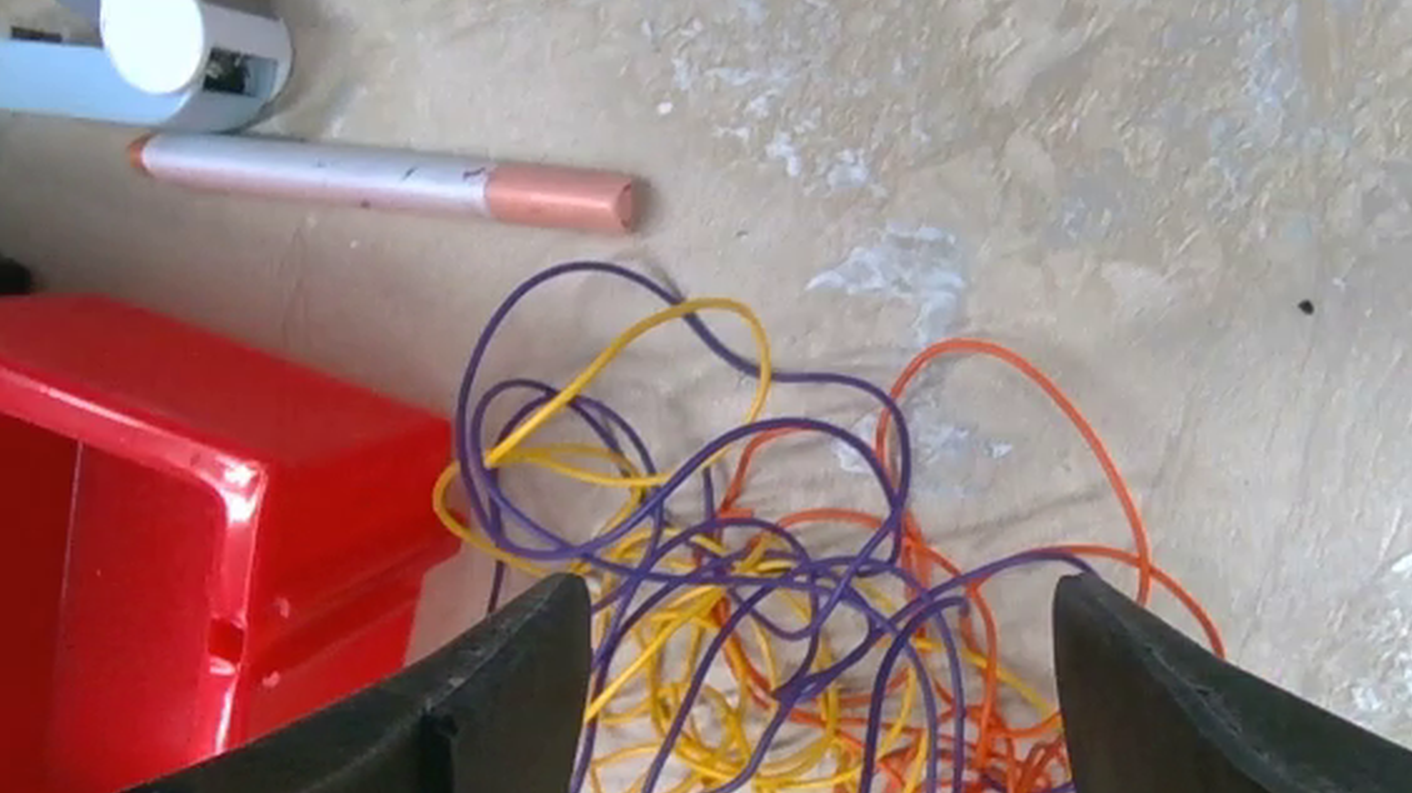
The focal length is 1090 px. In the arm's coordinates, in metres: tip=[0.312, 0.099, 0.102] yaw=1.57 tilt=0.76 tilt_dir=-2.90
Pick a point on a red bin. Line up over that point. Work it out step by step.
Red bin: pixel (98, 541)
Going straight down, the gripper lands at: (918, 486)
Gap right in the image: about -0.212 m
Gap up in the image: about -0.020 m
Image right, in the arm's axes = (cos(yaw), sin(yaw)) = (cos(1.57), sin(1.57)) = (0.001, 1.000)
Image up, in the arm's axes = (-sin(yaw), cos(yaw)) = (-1.000, 0.001)
Move = gap right * image right + gap up * image up = -0.212 * (0.001, 1.000) + (-0.020) * (-1.000, 0.001) = (0.020, -0.212) m
New position = tip + move = (0.312, 0.099) + (0.020, -0.212) = (0.332, -0.113) m
Length of the move = sqrt(0.020^2 + (-0.212)^2) = 0.213 m
Already lined up (within 0.02 m)? 0.213 >= 0.02, so no
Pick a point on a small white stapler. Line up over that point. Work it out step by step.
Small white stapler: pixel (189, 66)
Going straight down, the gripper lands at: (918, 486)
Gap right in the image: about -0.148 m
Gap up in the image: about 0.089 m
Image right, in the arm's axes = (cos(yaw), sin(yaw)) = (cos(1.57), sin(1.57)) = (0.001, 1.000)
Image up, in the arm's axes = (-sin(yaw), cos(yaw)) = (-1.000, 0.001)
Move = gap right * image right + gap up * image up = -0.148 * (0.001, 1.000) + 0.089 * (-1.000, 0.001) = (-0.089, -0.148) m
New position = tip + move = (0.312, 0.099) + (-0.089, -0.148) = (0.223, -0.049) m
Length of the move = sqrt((-0.089)^2 + (-0.148)^2) = 0.173 m
Already lined up (within 0.02 m)? 0.173 >= 0.02, so no
